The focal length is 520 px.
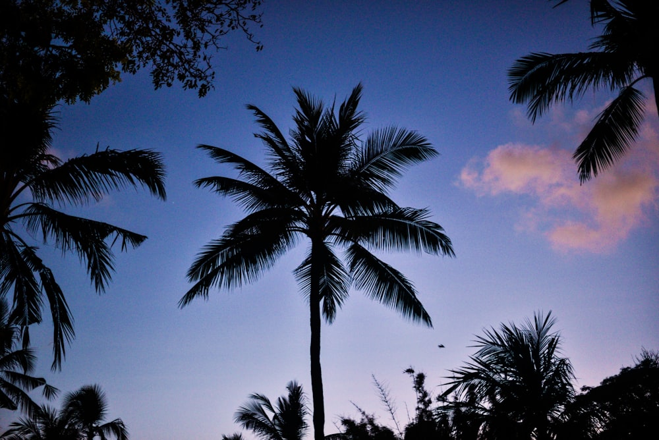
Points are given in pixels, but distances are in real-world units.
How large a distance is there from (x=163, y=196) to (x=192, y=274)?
195 inches

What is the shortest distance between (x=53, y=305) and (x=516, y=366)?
26.8 feet

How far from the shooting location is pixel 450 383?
9219 mm

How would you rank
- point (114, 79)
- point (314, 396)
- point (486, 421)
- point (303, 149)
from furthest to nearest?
point (303, 149) → point (314, 396) → point (486, 421) → point (114, 79)

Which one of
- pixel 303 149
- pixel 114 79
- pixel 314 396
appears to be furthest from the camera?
pixel 303 149

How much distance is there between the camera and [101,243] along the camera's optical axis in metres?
8.98

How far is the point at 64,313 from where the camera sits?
8.85 meters

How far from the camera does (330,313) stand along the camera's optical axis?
1520cm

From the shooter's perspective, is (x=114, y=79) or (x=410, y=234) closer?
(x=114, y=79)

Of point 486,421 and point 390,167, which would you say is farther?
point 390,167

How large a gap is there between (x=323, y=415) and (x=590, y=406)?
6132 millimetres

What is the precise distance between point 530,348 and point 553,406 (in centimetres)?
111

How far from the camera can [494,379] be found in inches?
364

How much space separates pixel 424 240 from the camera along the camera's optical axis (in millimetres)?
14195

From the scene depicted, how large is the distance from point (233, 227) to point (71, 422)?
16.9 metres

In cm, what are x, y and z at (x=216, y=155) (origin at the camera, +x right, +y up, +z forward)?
(-331, 190, 1514)

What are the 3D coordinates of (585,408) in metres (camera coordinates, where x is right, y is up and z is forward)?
(4.12, -3.04, 8.31)

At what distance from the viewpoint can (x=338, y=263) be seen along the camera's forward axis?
1438 centimetres

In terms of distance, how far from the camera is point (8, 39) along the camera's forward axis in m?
6.54

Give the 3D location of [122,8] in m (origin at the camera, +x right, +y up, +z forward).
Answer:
(-2.88, 2.93, 7.18)

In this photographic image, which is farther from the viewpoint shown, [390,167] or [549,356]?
[390,167]

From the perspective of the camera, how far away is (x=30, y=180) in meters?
8.41

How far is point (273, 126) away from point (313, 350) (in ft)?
21.6
